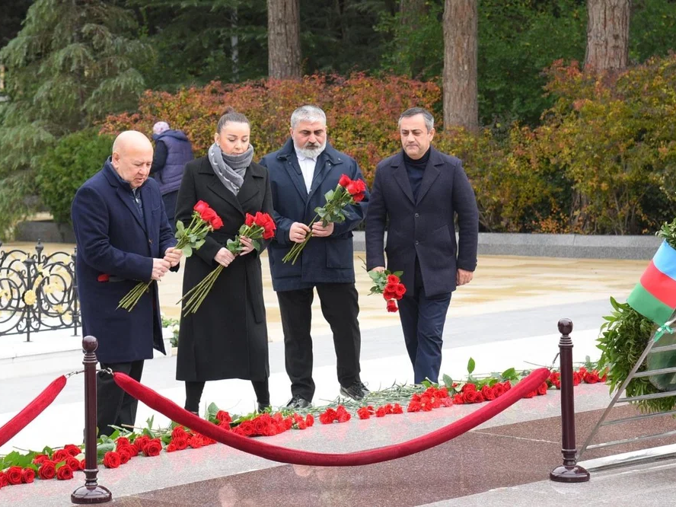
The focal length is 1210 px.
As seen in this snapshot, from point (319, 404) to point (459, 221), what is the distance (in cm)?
149

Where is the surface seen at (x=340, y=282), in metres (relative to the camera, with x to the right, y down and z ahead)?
(0.02, 0.18, 7.61)

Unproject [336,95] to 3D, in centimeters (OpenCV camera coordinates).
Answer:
(-2, -293, 2240)

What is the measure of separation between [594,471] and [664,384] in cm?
52

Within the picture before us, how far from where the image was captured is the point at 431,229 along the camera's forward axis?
7.63 meters

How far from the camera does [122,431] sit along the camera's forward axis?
20.2ft

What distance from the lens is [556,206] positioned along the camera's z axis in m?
19.8

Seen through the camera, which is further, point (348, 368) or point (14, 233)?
point (14, 233)

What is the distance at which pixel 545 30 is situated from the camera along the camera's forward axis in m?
24.2

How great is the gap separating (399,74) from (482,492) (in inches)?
866

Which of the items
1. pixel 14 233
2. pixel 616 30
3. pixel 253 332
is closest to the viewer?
pixel 253 332

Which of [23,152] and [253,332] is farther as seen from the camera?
[23,152]

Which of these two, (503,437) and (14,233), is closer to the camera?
(503,437)

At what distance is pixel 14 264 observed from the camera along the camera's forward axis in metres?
16.5

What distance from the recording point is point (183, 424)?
5064 mm

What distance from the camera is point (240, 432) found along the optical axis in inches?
244

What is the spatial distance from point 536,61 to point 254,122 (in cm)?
587

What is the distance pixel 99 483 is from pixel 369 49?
27.2 meters

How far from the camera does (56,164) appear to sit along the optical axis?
2240 cm

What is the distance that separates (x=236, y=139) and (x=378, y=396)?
5.90 feet

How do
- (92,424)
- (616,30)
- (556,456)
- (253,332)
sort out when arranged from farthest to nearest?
1. (616,30)
2. (253,332)
3. (556,456)
4. (92,424)

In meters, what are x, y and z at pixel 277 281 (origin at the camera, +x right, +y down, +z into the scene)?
(-0.38, 0.18, 7.68)

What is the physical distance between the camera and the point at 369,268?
765 centimetres
